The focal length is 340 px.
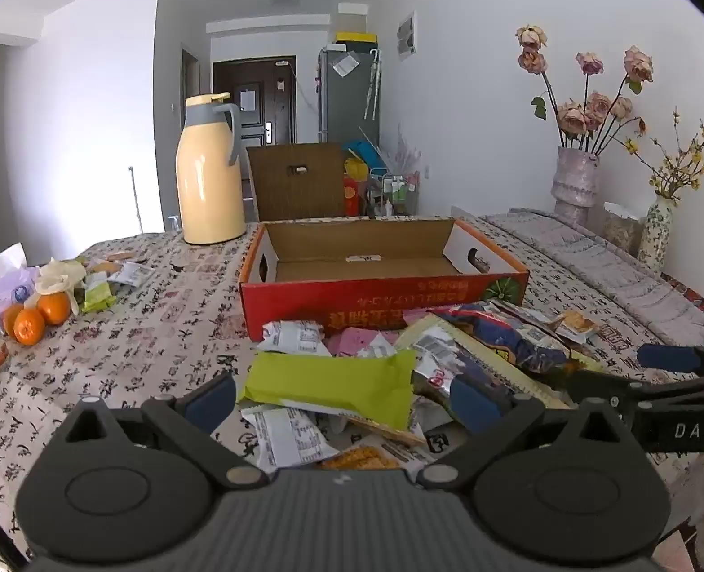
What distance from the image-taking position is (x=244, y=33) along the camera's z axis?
3.594 m

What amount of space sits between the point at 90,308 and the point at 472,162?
1.608m

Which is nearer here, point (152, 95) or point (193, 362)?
point (193, 362)

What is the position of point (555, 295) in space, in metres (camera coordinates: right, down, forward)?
(0.316, 0.013, 0.453)

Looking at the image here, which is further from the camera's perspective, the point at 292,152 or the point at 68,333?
the point at 292,152

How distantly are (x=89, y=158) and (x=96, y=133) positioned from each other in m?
0.236

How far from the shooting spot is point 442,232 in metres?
0.560

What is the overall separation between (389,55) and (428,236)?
104.47 inches

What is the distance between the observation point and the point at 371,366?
222 millimetres

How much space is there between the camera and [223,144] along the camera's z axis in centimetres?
58.0

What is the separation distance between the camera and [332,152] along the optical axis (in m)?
1.314

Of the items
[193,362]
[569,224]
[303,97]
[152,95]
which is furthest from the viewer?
[303,97]

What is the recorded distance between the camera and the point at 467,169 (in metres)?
1.548

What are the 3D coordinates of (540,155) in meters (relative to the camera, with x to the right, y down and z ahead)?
(0.680, -0.473, 1.009)

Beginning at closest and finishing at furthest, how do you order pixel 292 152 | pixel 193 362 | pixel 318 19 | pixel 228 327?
pixel 193 362 < pixel 228 327 < pixel 292 152 < pixel 318 19

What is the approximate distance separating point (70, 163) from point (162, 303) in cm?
301.8

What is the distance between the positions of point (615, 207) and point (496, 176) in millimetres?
748

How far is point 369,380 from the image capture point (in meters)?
0.216

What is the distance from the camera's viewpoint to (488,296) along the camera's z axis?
36.1 cm

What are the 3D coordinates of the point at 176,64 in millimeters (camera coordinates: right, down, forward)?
(-1740, -2244, 2494)

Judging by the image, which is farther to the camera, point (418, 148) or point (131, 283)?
point (418, 148)

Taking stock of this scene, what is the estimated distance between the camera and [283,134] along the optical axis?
14.689ft

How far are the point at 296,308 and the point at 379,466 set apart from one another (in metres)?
0.180
